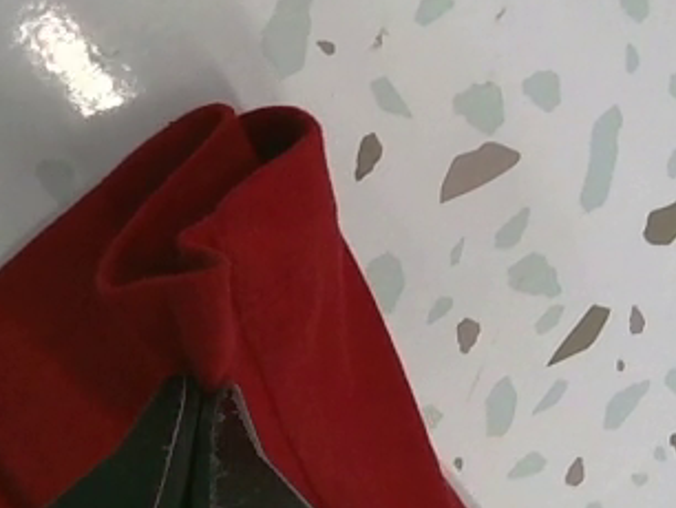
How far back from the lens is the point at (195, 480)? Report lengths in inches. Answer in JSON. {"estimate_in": 3.8}
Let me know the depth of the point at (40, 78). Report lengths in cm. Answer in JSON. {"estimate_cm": 18.3}
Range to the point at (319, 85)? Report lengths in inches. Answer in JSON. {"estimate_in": 8.5}
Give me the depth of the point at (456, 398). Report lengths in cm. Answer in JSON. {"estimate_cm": 26.8}
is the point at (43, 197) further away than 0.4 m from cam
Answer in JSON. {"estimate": false}
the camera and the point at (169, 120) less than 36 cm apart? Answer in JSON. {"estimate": true}
